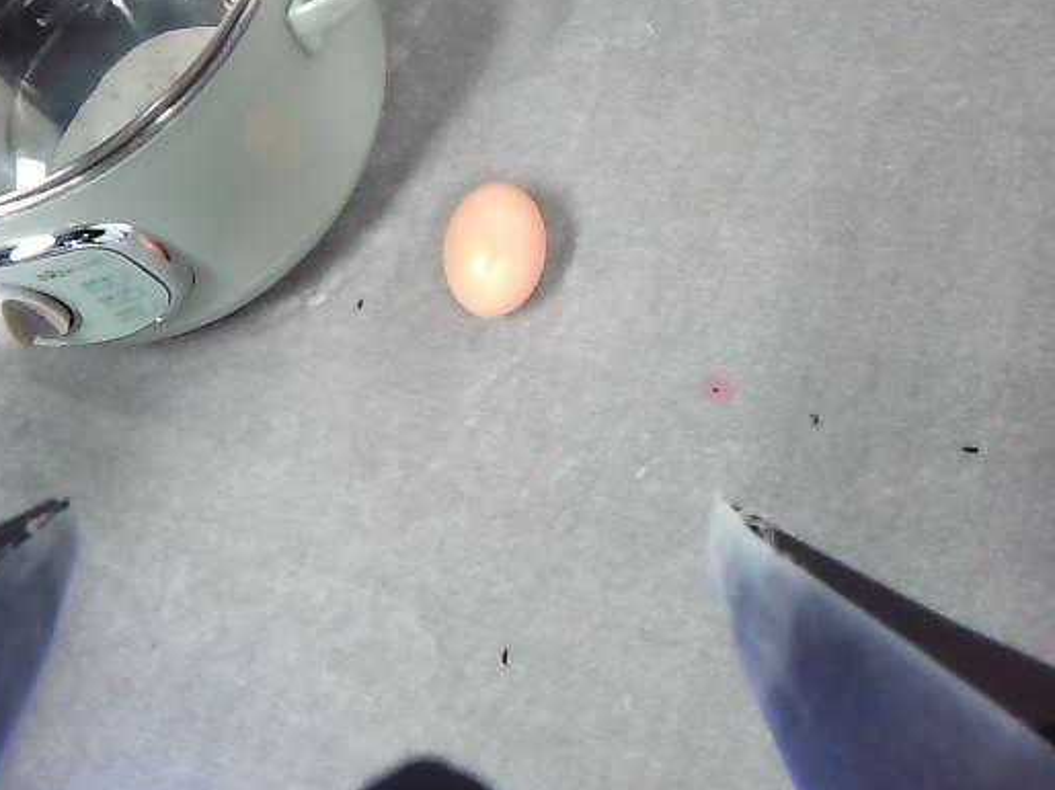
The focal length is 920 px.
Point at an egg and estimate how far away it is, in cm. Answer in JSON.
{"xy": [495, 237], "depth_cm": 37.0}
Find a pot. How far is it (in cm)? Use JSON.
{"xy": [81, 101], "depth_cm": 45.8}
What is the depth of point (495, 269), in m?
0.368
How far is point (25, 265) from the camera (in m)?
0.329
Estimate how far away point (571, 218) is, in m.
0.400
